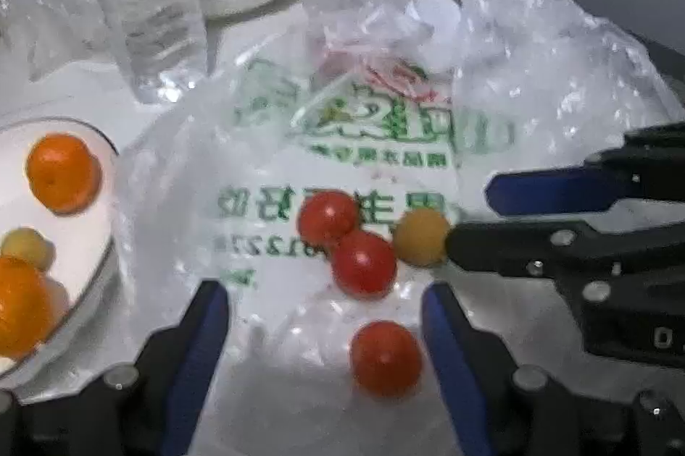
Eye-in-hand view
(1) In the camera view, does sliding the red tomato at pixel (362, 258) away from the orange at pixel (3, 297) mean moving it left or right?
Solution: Right
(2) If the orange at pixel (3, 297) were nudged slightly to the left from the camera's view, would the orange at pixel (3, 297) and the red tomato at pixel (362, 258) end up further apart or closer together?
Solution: Further apart
